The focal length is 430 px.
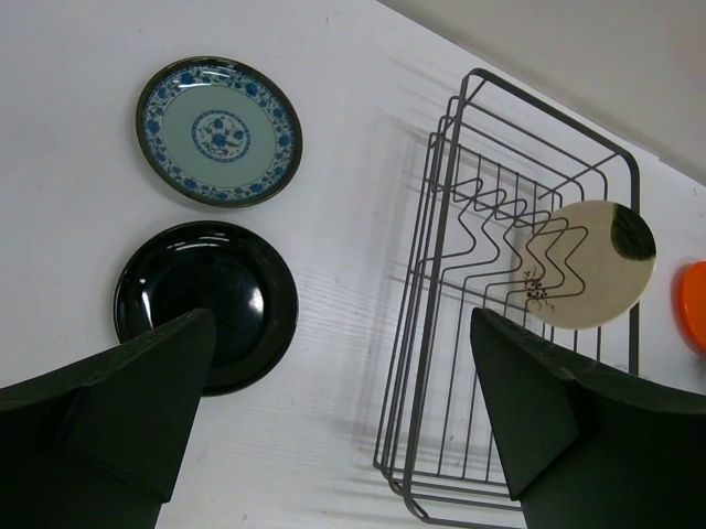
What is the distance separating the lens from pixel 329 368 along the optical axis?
0.415 meters

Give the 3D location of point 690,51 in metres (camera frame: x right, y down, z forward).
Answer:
(0.413, -0.271, 0.529)

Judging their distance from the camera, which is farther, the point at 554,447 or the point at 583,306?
the point at 583,306

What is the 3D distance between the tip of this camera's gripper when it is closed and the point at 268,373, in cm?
25.2

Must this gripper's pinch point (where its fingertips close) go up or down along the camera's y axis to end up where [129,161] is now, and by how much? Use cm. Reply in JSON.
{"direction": "up", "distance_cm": 11.2}

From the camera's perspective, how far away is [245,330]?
0.385 m

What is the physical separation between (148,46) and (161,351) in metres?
0.397

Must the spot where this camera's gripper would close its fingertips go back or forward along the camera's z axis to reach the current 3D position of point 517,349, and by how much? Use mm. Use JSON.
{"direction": "back", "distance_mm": 43}

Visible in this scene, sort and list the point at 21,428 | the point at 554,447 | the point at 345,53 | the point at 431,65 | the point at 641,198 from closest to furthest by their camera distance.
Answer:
1. the point at 21,428
2. the point at 554,447
3. the point at 345,53
4. the point at 431,65
5. the point at 641,198

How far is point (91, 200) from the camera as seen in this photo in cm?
35.7

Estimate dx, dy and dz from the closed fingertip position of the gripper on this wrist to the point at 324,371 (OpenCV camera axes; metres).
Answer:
(-0.024, 0.081, 0.263)

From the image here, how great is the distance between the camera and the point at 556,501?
3.46 inches

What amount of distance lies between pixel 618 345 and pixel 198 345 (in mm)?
616

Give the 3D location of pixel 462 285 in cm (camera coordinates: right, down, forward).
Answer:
(12.3, 1.8, 49.9)

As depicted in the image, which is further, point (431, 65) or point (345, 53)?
point (431, 65)

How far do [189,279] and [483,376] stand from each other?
303 millimetres

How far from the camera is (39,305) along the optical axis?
32.9cm

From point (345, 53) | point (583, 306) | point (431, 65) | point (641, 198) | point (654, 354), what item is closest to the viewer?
point (583, 306)

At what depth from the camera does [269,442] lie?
1.249 feet

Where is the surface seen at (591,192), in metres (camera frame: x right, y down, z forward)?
(0.344, -0.115, 0.626)

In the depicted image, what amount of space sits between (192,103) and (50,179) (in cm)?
13.8

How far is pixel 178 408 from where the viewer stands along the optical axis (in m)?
0.122

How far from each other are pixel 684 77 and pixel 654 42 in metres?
0.084

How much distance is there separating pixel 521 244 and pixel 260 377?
1.192ft

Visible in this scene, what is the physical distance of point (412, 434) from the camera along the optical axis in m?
0.331

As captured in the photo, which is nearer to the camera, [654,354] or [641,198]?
[654,354]

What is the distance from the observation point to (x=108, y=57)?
0.384 m
